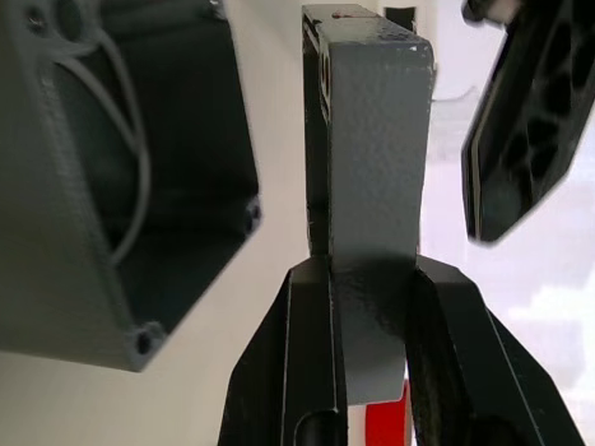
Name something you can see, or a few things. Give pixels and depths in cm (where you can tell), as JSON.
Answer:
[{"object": "open grey box", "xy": [111, 179]}, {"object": "grey lid", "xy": [367, 142], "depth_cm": 8.2}]

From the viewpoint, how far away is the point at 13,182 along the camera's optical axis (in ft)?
0.303

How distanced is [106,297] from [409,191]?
0.062m

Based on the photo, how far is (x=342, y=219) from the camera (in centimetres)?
8.7

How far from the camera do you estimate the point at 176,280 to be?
140 millimetres

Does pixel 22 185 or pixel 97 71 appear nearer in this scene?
pixel 22 185

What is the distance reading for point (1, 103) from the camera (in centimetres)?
8.7

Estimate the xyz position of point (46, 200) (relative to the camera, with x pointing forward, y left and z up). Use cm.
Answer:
(9.3, 4.7, 0.4)

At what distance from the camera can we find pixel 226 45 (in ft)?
0.537

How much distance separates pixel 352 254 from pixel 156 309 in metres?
0.058

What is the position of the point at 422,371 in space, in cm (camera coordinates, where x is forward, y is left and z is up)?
(8.1, -2.0, -2.4)

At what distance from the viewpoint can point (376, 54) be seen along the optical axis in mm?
78

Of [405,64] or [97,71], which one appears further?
[97,71]

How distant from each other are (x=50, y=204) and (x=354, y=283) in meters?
0.059

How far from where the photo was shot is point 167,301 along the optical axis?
0.419 ft

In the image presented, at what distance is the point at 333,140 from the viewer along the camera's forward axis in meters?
0.082

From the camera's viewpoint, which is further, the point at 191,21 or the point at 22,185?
the point at 191,21

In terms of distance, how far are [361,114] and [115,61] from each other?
0.088m
